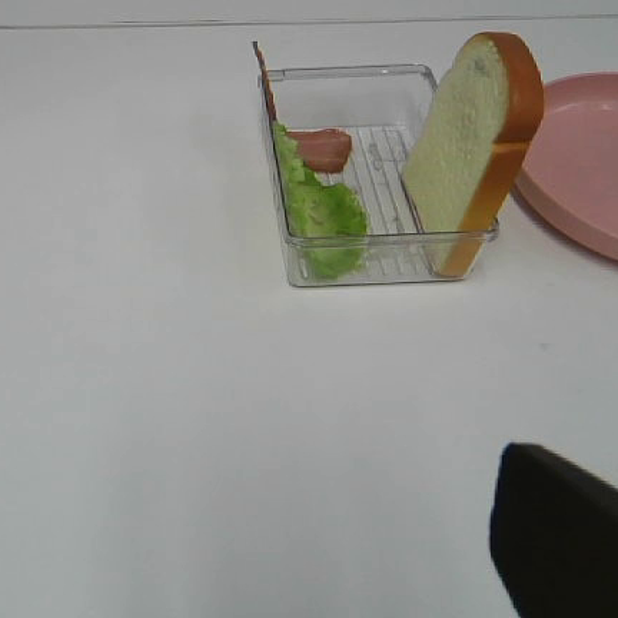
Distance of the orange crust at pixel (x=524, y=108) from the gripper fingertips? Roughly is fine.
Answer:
35 cm
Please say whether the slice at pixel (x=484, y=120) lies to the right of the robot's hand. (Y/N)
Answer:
Y
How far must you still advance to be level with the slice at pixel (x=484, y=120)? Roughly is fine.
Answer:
32 cm
